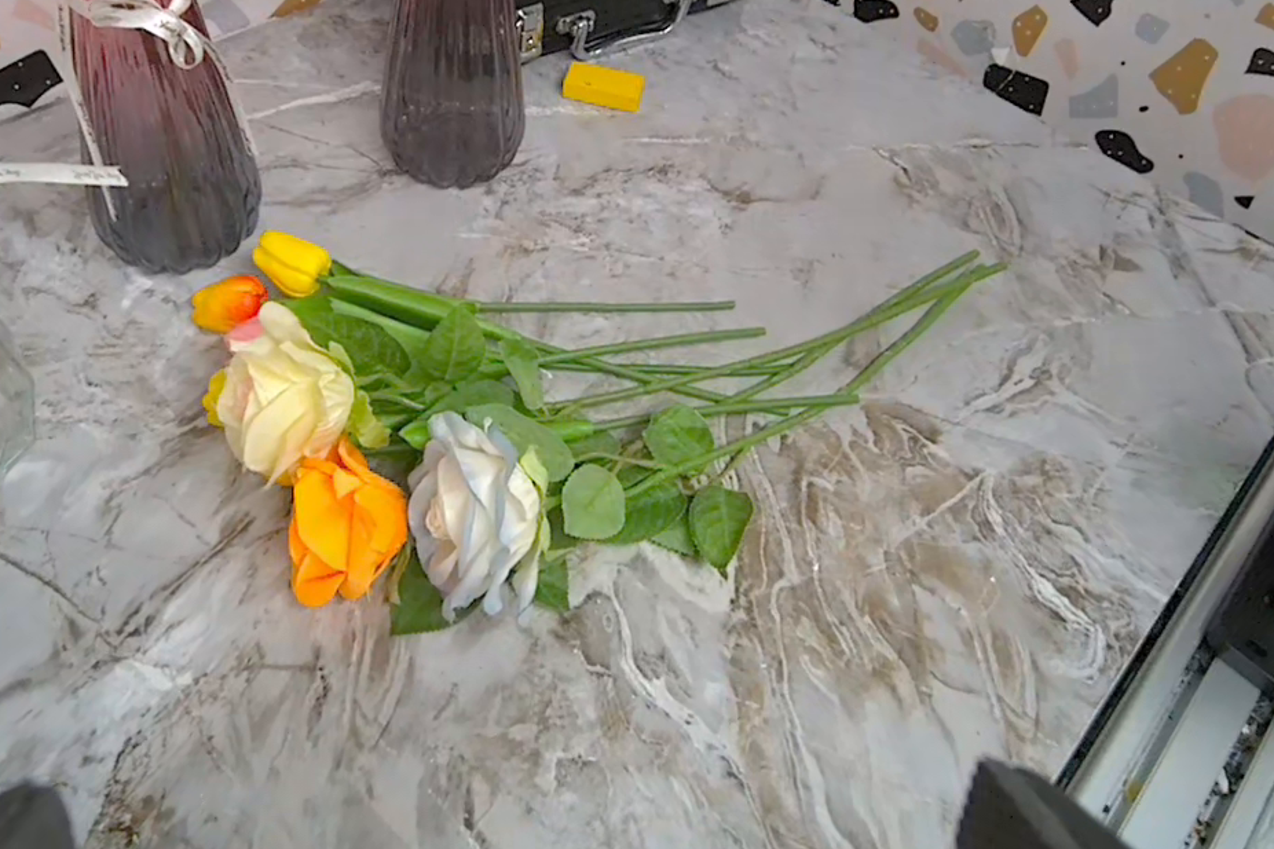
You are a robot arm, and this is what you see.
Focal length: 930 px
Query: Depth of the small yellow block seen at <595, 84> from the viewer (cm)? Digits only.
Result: 70.4
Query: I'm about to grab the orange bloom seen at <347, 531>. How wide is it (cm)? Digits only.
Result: 5.1
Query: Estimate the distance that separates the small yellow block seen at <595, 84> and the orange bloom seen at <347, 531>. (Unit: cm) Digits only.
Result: 40.3
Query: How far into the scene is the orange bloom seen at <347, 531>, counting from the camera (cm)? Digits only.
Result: 42.1
